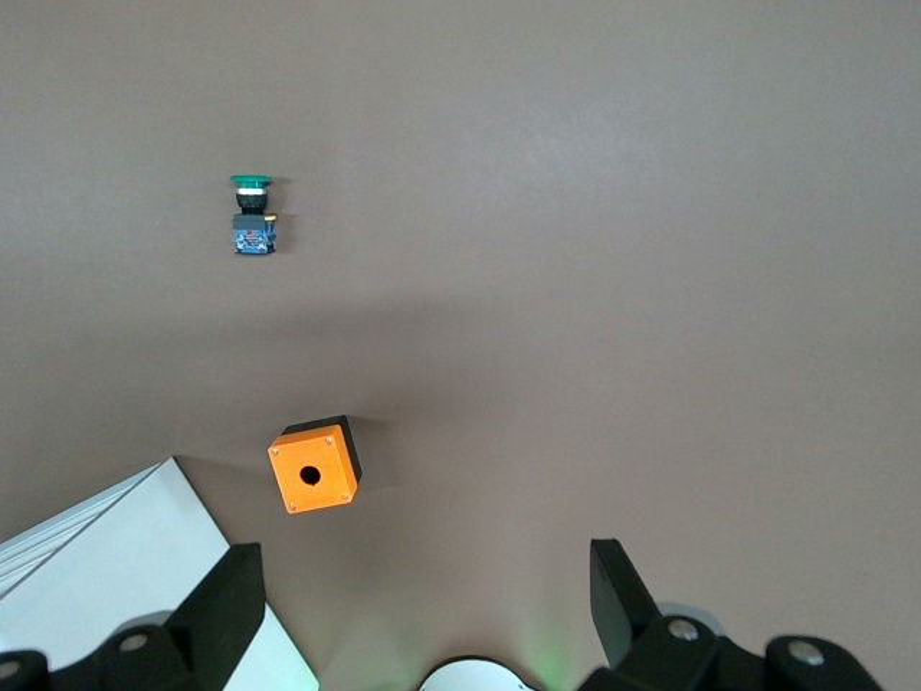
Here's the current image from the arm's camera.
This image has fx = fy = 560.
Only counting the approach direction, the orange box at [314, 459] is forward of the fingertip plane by 40.5 centimetres.
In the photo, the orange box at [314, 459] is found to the left of the gripper.
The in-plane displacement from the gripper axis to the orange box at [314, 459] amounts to 14.0 centimetres to the left and 10.4 centimetres down.
